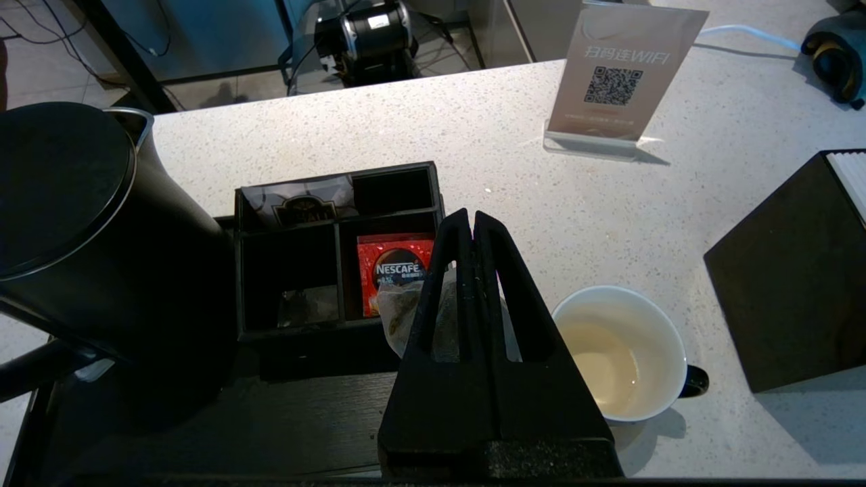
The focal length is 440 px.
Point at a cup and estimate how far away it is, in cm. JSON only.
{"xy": [619, 351], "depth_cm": 33.7}
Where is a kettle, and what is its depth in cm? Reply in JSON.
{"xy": [81, 224], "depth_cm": 24.2}
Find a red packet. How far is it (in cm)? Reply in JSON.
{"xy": [396, 270], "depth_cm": 36.1}
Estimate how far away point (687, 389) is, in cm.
30.9
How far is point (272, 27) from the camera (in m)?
1.542
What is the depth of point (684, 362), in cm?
28.2
